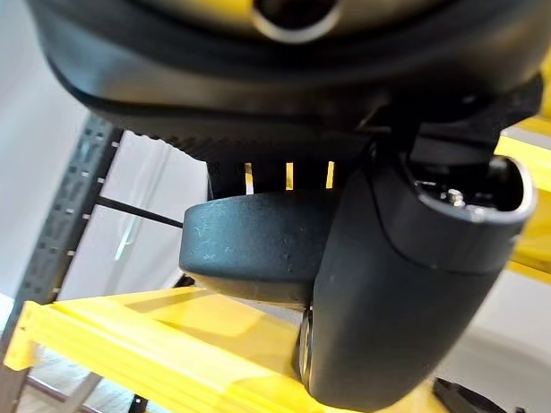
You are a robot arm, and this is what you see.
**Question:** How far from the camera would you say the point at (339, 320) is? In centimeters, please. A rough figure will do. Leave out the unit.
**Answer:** 7

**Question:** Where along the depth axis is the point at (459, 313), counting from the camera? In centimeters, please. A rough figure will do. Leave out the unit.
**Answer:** 6

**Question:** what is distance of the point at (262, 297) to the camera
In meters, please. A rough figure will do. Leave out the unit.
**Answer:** 0.09

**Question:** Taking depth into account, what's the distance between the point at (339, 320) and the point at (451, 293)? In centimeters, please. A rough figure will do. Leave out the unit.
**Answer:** 3

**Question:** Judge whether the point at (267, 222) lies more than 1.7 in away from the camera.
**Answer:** Yes

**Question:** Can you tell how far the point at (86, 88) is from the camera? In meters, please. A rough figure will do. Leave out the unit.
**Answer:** 0.06

